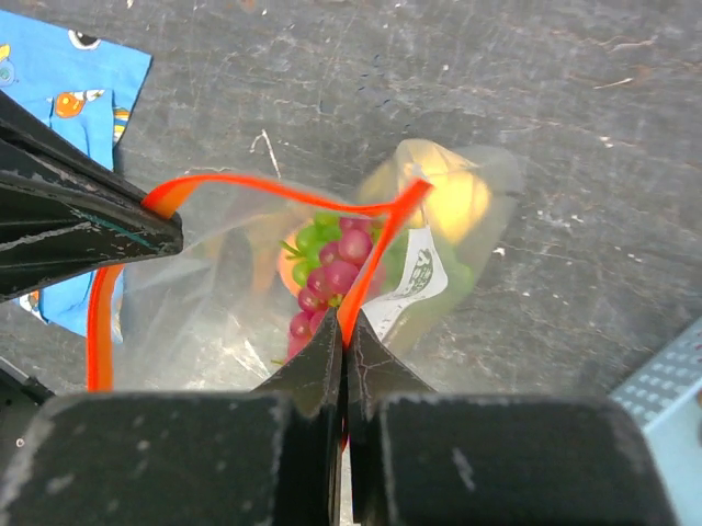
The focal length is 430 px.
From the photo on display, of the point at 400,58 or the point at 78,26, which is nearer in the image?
the point at 400,58

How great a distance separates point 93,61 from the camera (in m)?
0.433

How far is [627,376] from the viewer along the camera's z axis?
380 millimetres

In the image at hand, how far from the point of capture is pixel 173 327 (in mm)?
413

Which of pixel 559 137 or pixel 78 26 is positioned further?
pixel 78 26

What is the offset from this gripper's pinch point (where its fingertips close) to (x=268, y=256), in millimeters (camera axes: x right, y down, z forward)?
(-77, -24, 261)

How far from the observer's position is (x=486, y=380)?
1.275 ft

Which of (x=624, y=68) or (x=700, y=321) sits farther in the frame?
(x=624, y=68)

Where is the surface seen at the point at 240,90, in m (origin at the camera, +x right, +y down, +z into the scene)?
(-0.109, -0.173, 0.422)

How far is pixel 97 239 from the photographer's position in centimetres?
14.5

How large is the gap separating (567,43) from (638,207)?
0.552ft

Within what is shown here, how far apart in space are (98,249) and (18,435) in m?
0.391

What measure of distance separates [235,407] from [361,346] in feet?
0.234

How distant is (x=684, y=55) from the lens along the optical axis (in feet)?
1.287

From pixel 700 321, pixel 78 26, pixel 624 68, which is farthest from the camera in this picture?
pixel 78 26

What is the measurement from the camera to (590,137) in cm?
39.4

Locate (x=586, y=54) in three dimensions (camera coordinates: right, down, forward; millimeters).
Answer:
(222, -198, 399)

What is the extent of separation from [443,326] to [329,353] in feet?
1.019

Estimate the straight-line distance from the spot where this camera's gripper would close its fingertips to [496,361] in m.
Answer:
0.284

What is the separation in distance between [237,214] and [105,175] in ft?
0.909

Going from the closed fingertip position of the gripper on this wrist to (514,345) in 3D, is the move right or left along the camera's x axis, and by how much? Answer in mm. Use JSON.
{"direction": "right", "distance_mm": 151}

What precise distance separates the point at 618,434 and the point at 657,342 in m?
0.434

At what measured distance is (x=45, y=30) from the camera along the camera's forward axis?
440 mm

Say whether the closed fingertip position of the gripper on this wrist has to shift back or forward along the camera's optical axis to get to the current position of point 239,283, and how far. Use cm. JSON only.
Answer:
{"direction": "forward", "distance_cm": 26.1}

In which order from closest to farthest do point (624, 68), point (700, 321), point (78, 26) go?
1. point (700, 321)
2. point (624, 68)
3. point (78, 26)

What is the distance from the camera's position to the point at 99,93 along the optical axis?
0.427 m

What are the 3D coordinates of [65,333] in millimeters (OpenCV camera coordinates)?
(-284, 69, 421)
